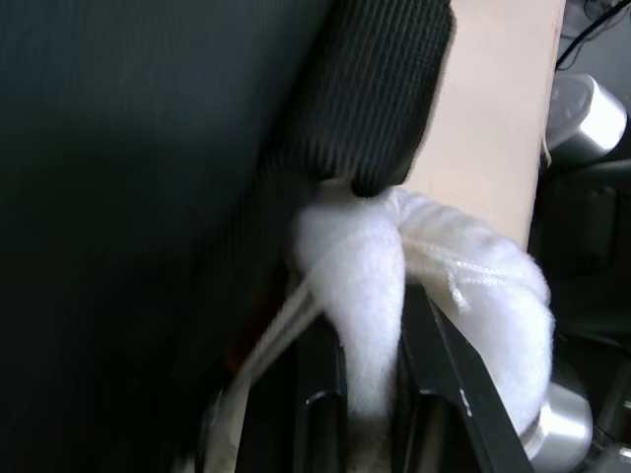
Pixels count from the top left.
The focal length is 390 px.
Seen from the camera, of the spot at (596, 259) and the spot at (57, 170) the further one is the spot at (596, 259).
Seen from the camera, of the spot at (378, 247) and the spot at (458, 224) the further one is the spot at (458, 224).
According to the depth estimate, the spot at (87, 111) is 0.072 m from the camera.
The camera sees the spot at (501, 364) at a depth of 0.078 m.
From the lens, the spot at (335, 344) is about 0.062 m away.
